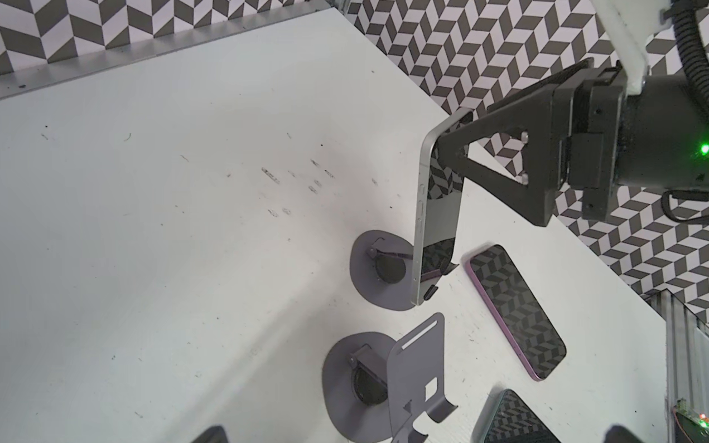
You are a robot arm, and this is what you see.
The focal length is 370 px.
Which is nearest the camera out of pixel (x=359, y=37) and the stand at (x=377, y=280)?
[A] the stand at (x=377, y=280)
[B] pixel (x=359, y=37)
[A] the stand at (x=377, y=280)

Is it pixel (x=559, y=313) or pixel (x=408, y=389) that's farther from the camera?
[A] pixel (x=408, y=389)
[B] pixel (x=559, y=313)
[B] pixel (x=559, y=313)

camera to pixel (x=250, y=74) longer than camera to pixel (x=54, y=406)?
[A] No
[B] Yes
[B] Yes

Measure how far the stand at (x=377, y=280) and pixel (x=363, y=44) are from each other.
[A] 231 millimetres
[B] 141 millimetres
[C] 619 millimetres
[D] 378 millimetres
[D] 378 millimetres

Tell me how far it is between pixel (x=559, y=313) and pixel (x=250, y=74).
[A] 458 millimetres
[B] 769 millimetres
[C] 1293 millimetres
[A] 458 millimetres

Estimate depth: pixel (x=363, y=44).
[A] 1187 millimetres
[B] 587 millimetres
[B] 587 millimetres

